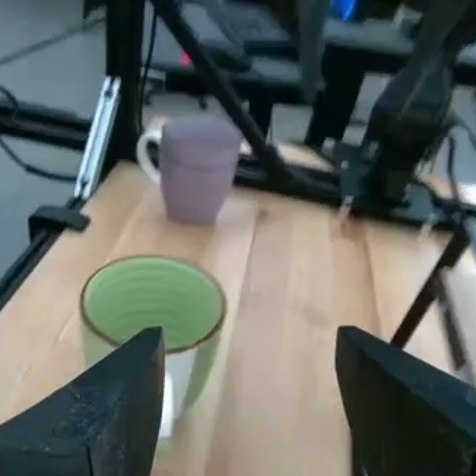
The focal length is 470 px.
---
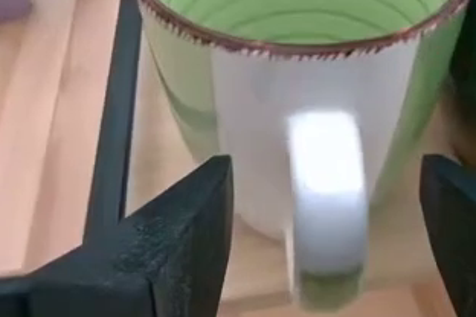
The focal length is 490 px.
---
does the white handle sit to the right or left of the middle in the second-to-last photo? left
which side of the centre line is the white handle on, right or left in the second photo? right
